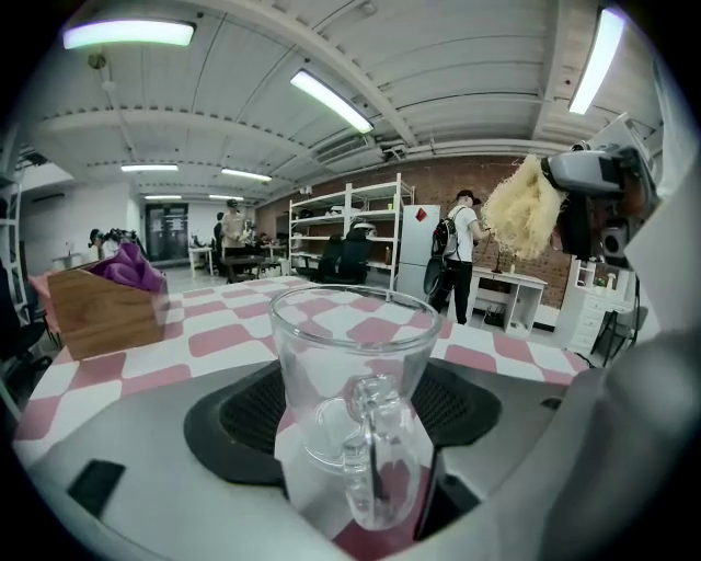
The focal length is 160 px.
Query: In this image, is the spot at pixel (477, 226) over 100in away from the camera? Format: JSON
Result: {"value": false}
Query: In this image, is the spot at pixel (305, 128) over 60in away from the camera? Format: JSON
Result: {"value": true}
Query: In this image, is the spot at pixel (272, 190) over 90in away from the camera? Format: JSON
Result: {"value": true}
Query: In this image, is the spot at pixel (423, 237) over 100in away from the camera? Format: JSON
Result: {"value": false}
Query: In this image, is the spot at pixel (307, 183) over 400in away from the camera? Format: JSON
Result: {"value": false}
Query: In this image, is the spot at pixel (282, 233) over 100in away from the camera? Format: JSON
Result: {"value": true}
